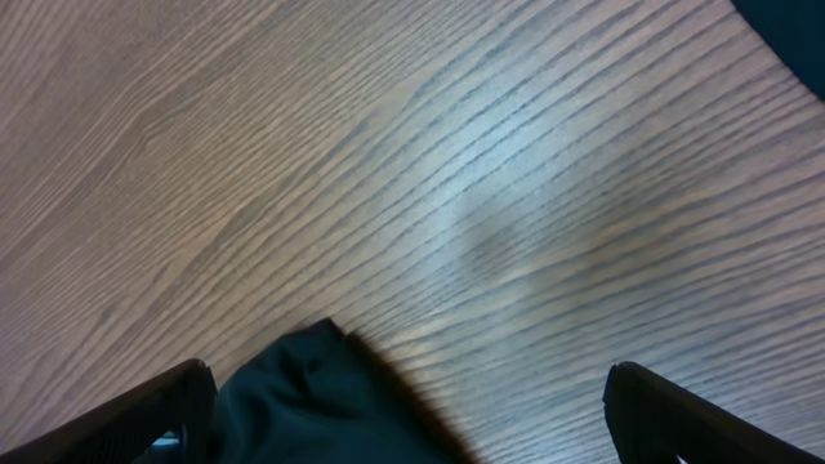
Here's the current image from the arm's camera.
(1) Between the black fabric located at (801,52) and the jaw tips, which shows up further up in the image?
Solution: The black fabric located at (801,52) is further up in the image.
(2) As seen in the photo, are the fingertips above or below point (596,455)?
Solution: The fingertips appear above point (596,455) in the photo.
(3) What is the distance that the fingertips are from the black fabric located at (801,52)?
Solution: Around 0.221 m to the black fabric located at (801,52).
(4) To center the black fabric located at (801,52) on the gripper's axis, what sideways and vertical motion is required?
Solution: The in-plane displacement from the gripper axis to the black fabric located at (801,52) amounts to 0.169 m right and 0.067 m up.
